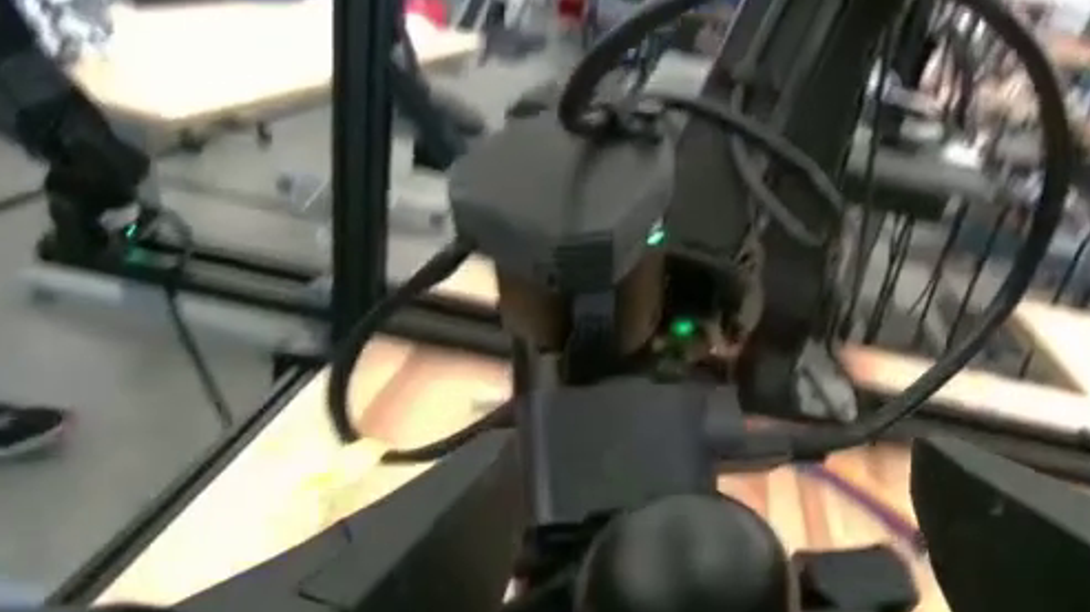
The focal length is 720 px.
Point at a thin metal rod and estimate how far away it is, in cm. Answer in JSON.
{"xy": [368, 18], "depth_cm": 50.0}
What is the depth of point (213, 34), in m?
2.080
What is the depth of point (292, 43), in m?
2.195
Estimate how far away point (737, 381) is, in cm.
63.3
